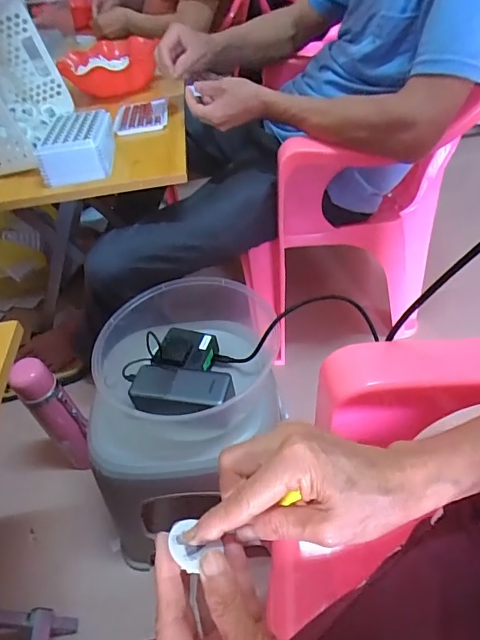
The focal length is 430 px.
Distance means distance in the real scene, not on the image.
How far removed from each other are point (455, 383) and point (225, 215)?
45.2cm

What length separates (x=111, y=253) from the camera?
26.56 inches

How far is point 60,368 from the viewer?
1.026 meters

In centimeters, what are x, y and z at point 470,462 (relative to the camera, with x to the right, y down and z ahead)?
(13.7, 8.4, 25.7)

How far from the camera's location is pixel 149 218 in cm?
110.6

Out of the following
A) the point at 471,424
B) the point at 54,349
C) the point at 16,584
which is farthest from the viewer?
the point at 54,349

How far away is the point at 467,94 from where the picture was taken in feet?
1.907

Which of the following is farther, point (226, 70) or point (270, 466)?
point (226, 70)

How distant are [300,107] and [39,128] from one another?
45.3 centimetres

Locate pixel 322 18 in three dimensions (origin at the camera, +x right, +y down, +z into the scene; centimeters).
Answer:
(16.5, -60.0, 86.3)

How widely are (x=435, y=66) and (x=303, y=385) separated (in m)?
0.651

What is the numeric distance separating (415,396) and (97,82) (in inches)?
33.85

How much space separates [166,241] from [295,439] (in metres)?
0.499

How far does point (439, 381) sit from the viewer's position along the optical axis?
34.8 centimetres

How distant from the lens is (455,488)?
25.1cm

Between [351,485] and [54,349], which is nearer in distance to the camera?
[351,485]

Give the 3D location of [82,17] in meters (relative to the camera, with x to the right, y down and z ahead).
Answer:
(-0.495, -0.953, 1.367)

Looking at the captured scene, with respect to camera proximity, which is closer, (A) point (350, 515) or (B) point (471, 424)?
(A) point (350, 515)

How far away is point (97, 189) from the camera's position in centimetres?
64.1

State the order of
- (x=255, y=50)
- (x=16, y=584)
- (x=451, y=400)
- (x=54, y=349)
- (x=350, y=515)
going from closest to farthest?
(x=350, y=515) < (x=451, y=400) < (x=16, y=584) < (x=255, y=50) < (x=54, y=349)

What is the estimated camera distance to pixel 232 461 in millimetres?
268

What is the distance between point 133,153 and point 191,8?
58.6cm

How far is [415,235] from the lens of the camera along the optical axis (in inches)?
34.97
